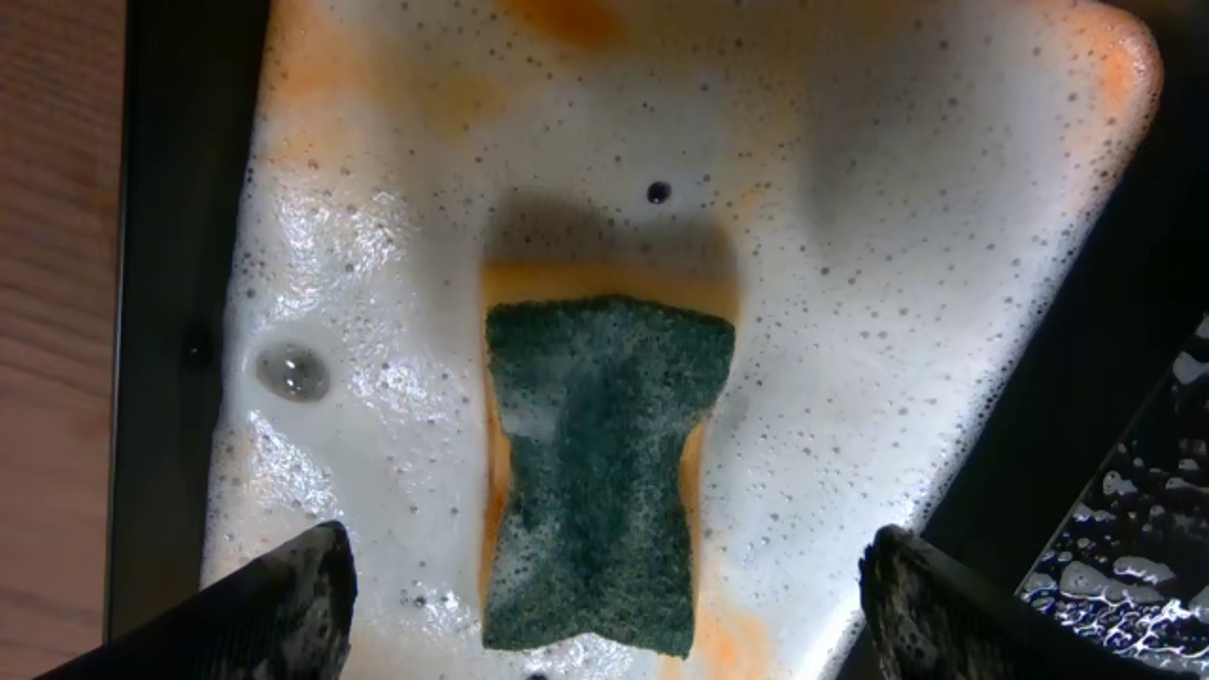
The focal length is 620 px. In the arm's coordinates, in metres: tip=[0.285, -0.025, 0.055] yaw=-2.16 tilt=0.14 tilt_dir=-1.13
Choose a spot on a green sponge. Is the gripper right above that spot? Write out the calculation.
Green sponge: pixel (605, 471)
Going straight down, the gripper lands at: (592, 441)
Gap right in the image ≈ 0.003 m
Gap up in the image ≈ -0.006 m
Image right, in the arm's axes = (cos(yaw), sin(yaw)) = (cos(-2.16), sin(-2.16)) = (-0.556, -0.831)
Image up, in the arm's axes = (-sin(yaw), cos(yaw)) = (0.831, -0.556)
Move = gap right · image right + gap up · image up = 0.003 · (-0.556, -0.831) + (-0.006) · (0.831, -0.556) = (-0.007, 0.001) m
Target = tip + move = (0.285, -0.025) + (-0.007, 0.001) = (0.278, -0.024) m
Distance to move = √((-0.007)² + 0.001²) = 0.007 m
Lined up (within 0.02 m)? 0.007 < 0.02, so yes
